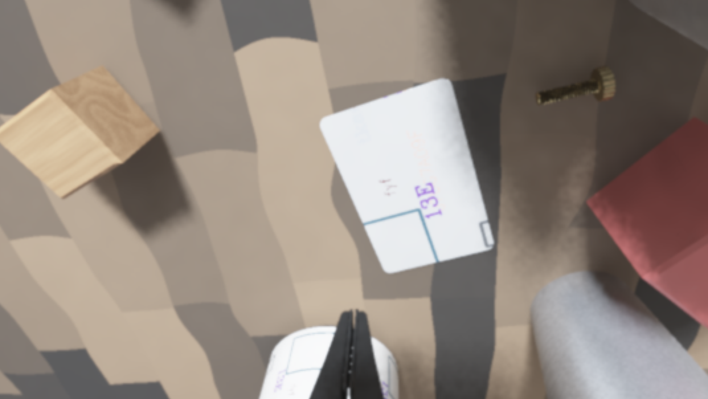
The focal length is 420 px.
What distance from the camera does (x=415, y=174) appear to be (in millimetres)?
179

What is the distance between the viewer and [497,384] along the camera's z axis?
253mm

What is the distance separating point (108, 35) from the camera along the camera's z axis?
6.17 inches

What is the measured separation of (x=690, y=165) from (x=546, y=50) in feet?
0.214

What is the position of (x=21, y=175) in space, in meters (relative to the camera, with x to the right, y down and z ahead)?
(-0.150, -0.011, 0.194)

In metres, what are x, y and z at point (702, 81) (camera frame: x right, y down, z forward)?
(0.128, -0.043, 0.150)

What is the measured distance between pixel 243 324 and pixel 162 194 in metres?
0.088

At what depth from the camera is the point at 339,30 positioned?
5.90 inches

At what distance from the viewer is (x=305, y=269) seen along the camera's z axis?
0.214m

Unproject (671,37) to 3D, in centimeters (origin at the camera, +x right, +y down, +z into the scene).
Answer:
(11.1, -5.6, 14.3)

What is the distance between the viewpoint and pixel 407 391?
263 millimetres

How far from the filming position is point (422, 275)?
0.210 m

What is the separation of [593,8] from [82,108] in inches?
7.01

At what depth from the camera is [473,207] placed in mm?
186

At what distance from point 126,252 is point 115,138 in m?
0.084

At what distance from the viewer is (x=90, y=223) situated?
207mm

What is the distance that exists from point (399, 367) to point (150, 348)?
0.148 metres

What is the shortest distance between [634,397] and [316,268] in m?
0.138

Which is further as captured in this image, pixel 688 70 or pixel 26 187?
pixel 26 187
